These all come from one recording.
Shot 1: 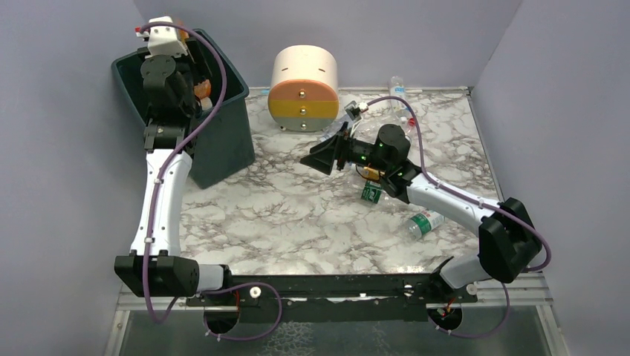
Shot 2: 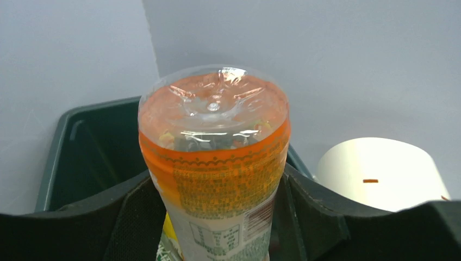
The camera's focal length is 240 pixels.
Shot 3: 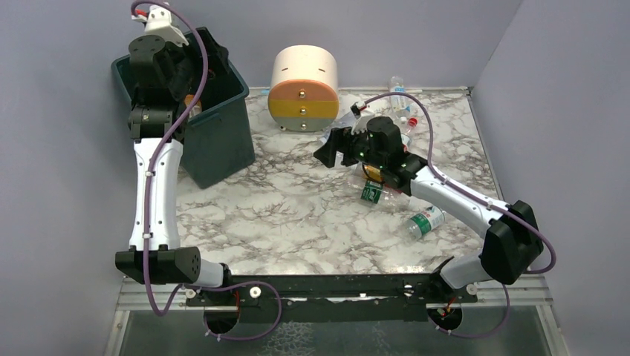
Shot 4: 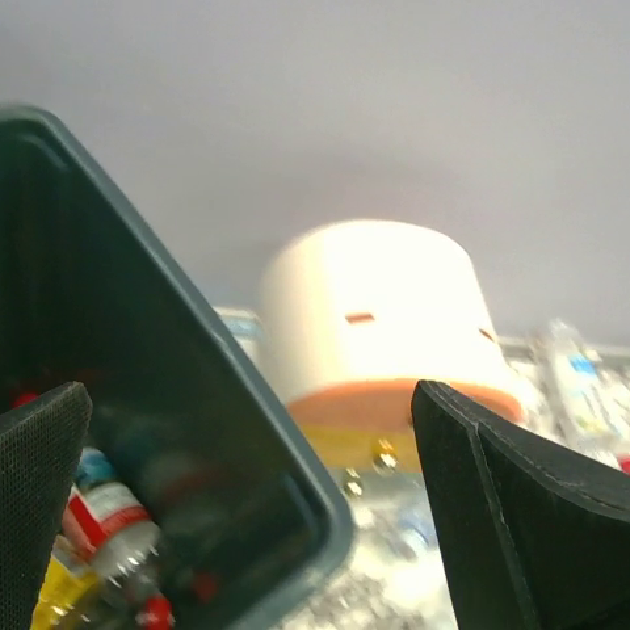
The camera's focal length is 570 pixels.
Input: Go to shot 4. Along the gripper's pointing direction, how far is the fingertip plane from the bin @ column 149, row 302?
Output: 5.3 inches
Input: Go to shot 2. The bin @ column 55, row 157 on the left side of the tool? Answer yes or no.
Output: yes
